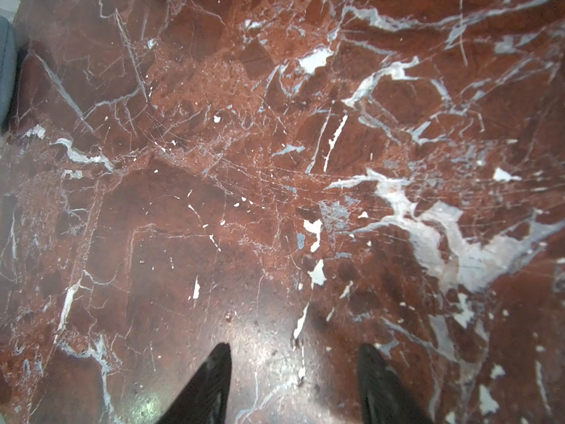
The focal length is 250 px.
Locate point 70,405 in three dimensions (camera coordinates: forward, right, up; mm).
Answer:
(196, -163, -139)

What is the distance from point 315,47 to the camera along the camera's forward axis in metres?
0.16

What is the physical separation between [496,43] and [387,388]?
0.15 meters

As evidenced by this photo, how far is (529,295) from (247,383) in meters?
0.14

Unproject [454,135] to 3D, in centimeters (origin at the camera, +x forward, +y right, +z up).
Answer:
(11.8, 8.3, 3.5)

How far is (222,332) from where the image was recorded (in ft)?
0.50

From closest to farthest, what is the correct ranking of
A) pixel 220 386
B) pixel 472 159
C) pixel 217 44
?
pixel 220 386, pixel 472 159, pixel 217 44

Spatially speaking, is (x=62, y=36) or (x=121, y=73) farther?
(x=62, y=36)

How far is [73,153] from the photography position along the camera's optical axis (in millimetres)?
260

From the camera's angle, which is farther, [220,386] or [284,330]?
[284,330]

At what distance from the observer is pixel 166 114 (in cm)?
21.0

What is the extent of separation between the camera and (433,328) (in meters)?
0.11

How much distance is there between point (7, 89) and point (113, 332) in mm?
363

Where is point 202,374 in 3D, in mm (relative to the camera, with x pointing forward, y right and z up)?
(77, -24, -47)

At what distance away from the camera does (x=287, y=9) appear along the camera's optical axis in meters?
0.18

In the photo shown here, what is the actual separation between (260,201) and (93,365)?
177 mm

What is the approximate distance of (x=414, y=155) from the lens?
124 mm

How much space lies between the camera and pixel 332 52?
0.506ft

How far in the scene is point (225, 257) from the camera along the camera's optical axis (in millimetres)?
161

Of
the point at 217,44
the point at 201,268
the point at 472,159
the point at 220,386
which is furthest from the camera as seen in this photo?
the point at 217,44

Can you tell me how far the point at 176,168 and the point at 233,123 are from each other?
0.06 m

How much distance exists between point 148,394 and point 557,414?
20.9cm

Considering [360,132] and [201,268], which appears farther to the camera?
[201,268]
